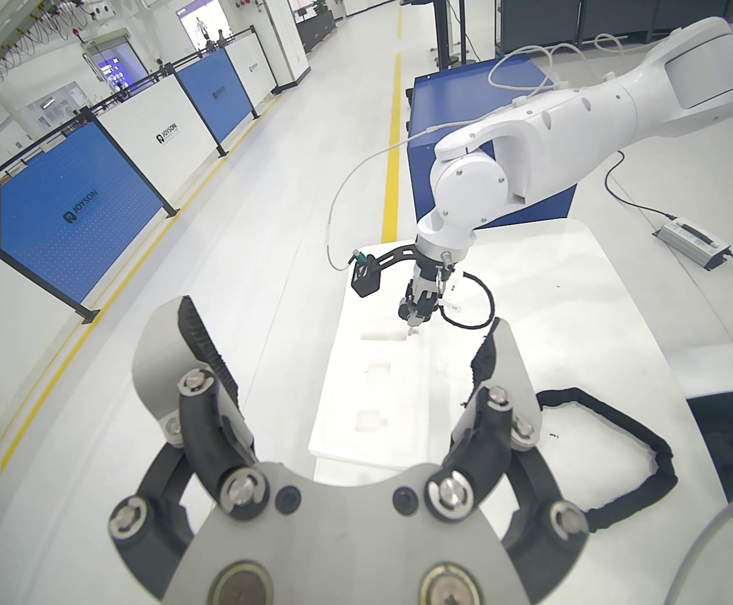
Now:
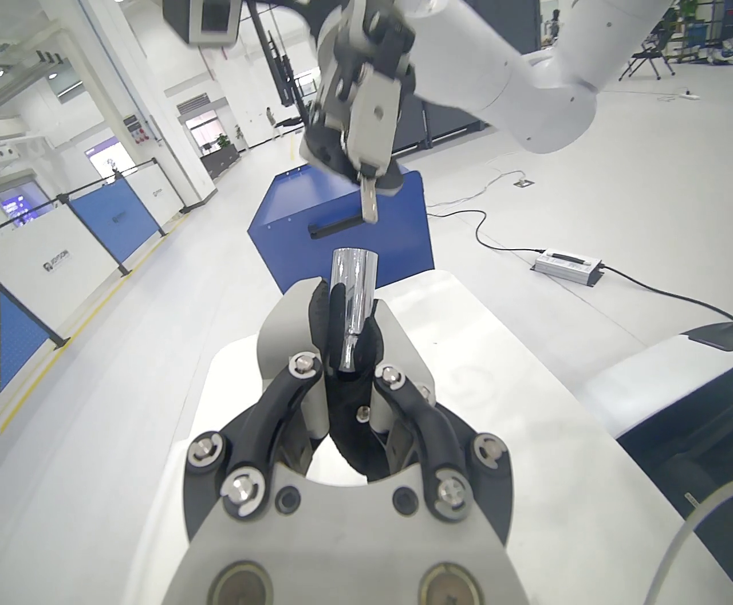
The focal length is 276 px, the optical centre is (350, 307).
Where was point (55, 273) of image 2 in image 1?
[166, 146]
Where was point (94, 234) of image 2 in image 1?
[197, 109]
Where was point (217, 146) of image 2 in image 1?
[313, 12]
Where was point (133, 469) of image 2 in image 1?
[245, 326]
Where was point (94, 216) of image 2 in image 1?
[197, 90]
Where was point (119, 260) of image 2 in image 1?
[217, 140]
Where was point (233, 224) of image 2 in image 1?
[329, 115]
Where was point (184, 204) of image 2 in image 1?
[277, 83]
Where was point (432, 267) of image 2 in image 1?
[565, 215]
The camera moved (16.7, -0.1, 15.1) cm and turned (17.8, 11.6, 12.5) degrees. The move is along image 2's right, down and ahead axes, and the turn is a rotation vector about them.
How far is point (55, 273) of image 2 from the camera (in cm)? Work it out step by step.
Same point in image 1: (166, 146)
Lens distortion: too large to triangulate
Estimated depth ≈ 267.9 cm
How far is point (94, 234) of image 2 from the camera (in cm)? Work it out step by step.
Same point in image 1: (197, 109)
Lens distortion: too large to triangulate
Estimated depth ≈ 331.1 cm
